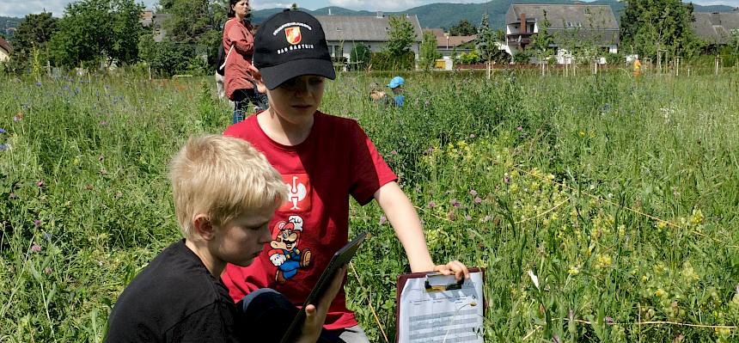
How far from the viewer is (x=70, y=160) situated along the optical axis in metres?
4.85

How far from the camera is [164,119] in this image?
6254mm

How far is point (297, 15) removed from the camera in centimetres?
211

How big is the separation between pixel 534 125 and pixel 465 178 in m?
1.64

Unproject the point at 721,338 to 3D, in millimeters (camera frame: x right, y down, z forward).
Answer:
(1033, 490, 1973)

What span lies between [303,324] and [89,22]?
215 feet

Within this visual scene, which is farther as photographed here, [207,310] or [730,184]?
[730,184]

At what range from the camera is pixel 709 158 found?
4336 millimetres

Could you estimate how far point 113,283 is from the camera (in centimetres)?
324

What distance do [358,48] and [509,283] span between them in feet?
22.1

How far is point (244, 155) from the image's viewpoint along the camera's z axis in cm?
160

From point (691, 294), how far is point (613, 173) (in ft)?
5.89

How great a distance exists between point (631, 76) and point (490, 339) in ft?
21.7

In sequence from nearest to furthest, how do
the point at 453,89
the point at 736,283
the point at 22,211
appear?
the point at 736,283 < the point at 22,211 < the point at 453,89

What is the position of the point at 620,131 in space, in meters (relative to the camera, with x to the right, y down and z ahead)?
(1.99, -0.32, 5.33)

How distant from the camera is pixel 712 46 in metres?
10.3

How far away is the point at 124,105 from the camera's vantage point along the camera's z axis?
6691 mm

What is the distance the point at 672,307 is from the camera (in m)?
2.05

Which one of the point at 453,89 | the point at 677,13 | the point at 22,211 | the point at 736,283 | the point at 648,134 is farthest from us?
the point at 677,13

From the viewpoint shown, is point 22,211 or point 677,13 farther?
point 677,13

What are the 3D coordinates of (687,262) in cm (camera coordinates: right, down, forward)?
(114, 33, 242)

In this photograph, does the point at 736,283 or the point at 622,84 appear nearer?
the point at 736,283

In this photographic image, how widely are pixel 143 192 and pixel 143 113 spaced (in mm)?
2407
